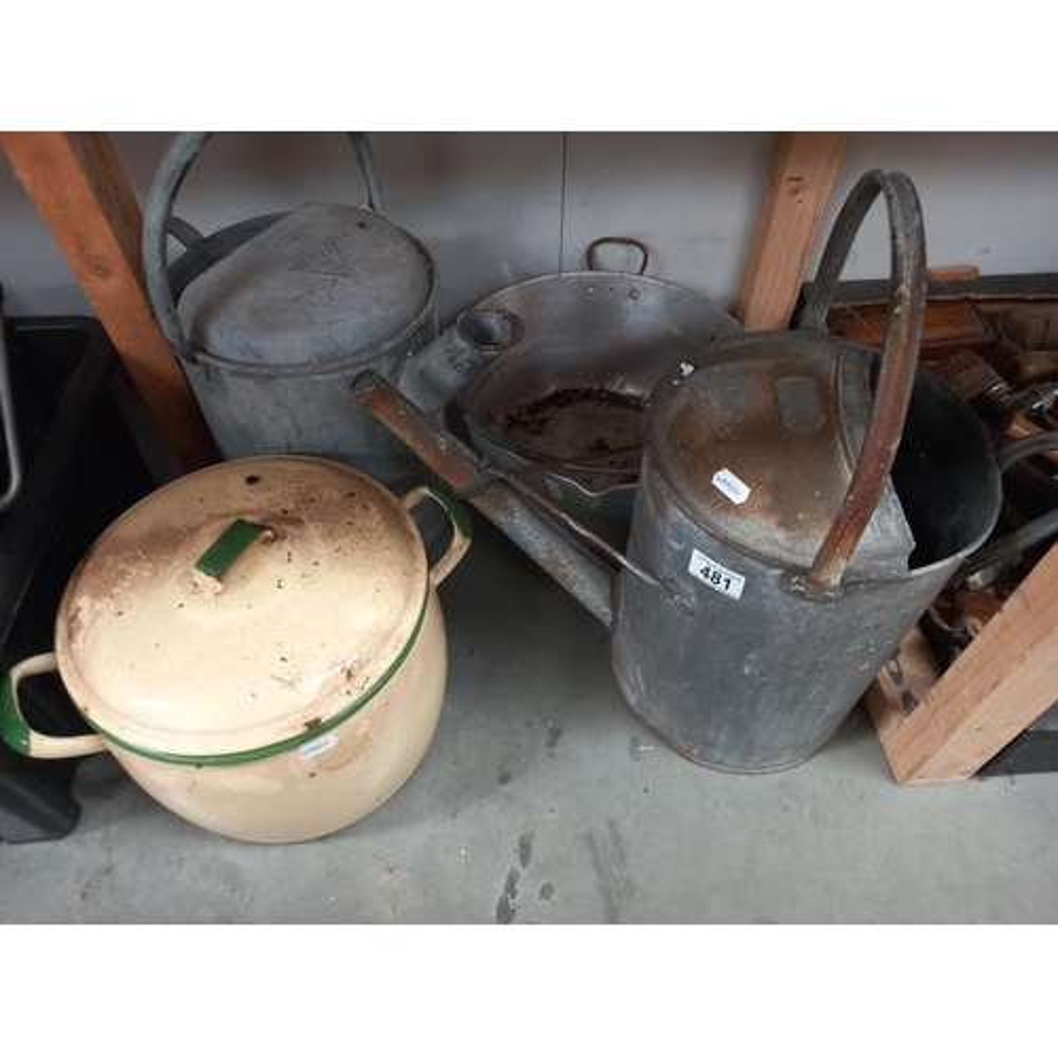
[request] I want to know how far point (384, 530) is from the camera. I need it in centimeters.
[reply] 99.8 cm.
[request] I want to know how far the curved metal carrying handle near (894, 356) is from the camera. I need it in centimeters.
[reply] 74.8 cm.
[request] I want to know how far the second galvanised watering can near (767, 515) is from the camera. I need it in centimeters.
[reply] 86.7 cm.
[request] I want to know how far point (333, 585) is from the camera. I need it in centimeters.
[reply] 95.4 cm.
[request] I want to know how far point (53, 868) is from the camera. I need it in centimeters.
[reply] 112.0 cm.
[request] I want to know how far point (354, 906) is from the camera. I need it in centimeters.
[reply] 110.1 cm.
